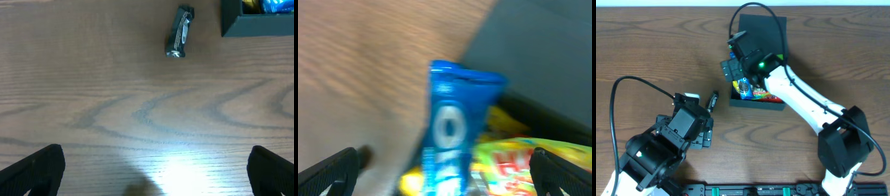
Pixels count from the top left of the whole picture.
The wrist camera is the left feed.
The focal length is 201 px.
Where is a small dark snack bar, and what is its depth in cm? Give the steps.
Position in the image: (179, 32)
Endpoints: (173, 57), (185, 4)
Size in pixels = √((185 − 173)² + (57 − 4)²) = 54 px
Physical size ≈ 8.8 cm
Distance from the camera = focal length × physical size / size in pixels = 201 × 8.8 / 54 = 32.8 cm
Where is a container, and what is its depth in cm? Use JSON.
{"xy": [282, 25], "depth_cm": 26.0}
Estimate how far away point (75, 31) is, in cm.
34.0
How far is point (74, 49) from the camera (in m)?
0.338
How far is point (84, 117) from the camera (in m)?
0.326
